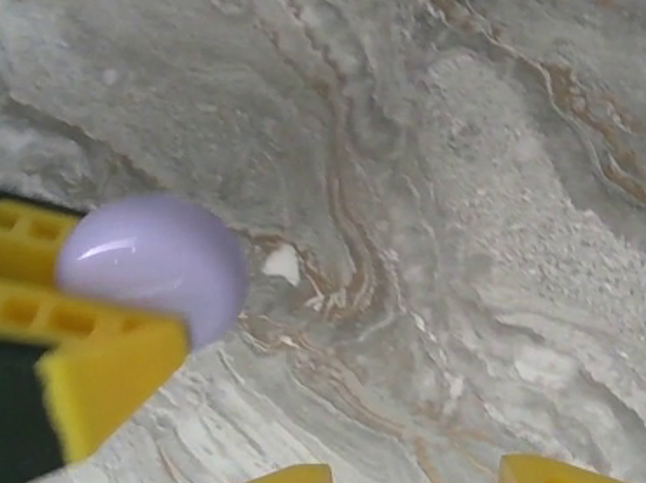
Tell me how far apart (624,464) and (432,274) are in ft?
0.354

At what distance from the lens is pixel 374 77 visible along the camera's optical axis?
13.13 inches

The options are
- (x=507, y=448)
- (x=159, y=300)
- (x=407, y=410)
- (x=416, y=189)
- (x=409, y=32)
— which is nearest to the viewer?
(x=159, y=300)

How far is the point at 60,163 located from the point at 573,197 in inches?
12.00

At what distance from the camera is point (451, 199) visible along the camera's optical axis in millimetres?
299

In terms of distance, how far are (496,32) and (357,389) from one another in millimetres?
174

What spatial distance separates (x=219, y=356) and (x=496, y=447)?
143 millimetres

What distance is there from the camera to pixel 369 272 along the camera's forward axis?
0.311 metres

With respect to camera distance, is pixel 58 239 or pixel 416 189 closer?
pixel 58 239

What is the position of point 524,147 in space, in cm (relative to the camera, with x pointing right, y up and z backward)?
(8.8, 4.1, -28.8)

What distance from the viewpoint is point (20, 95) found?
464mm

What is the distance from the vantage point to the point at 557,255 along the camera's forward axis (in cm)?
27.0

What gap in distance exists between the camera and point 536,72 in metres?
0.292

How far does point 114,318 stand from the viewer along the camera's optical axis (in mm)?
179

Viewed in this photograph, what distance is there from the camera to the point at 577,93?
28.1 centimetres

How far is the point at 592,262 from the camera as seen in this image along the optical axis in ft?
0.861

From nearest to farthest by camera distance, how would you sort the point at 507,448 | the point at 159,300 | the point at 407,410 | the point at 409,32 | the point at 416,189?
the point at 159,300
the point at 507,448
the point at 407,410
the point at 416,189
the point at 409,32

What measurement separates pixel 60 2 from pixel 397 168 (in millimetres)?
284

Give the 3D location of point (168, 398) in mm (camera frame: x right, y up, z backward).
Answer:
(-75, -78, -349)

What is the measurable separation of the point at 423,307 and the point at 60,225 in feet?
0.496

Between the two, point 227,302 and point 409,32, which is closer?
point 227,302

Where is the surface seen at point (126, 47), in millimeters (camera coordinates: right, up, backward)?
(-117, 117, -425)

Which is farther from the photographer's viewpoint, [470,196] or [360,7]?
[360,7]
